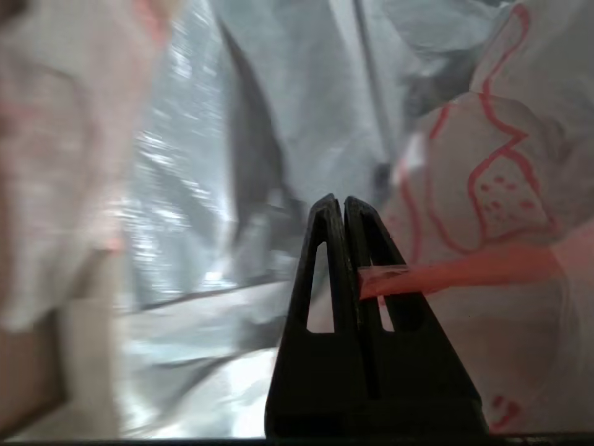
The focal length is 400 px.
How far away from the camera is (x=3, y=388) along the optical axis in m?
0.61

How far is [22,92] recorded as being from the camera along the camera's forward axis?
47.8 cm

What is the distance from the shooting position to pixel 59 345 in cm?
67.6

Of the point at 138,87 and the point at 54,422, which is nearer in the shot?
the point at 138,87

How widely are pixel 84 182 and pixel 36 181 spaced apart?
4.8 centimetres

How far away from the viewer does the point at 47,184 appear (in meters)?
0.47

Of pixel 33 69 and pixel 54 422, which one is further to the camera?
pixel 54 422

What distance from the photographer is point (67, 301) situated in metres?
0.65

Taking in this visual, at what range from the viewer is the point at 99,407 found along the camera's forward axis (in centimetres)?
67.6

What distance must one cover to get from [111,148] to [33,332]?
35.3 cm

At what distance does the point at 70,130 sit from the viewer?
18.56 inches

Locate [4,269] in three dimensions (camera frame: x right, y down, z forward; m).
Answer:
(-0.422, 0.067, 0.586)

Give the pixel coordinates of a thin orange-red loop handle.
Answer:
(460,269)

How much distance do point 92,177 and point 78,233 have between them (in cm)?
7.0

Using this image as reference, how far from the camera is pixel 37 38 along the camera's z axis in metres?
0.54

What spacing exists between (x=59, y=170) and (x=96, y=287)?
0.745 ft

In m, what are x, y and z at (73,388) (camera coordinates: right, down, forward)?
(-0.385, 0.285, 0.694)
